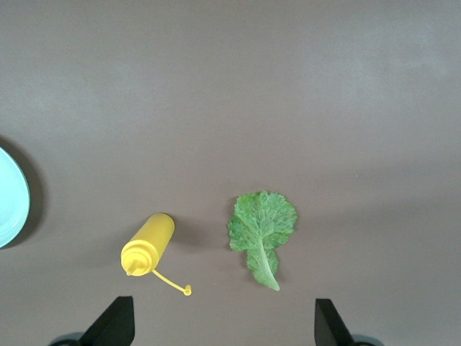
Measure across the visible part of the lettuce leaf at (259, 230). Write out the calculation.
Real size ~ 14.0 cm
Edge pixels: (250, 270), (269, 192)
Size in pixels = sqrt((269 - 250)**2 + (270 - 192)**2) = 80 px
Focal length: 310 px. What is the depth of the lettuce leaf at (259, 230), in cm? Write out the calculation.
Distance = focal length * real size / size in pixels = 310 * 14.0 / 80 = 54.2 cm
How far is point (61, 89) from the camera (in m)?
0.47
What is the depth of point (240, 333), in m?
0.58
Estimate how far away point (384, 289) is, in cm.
58.5
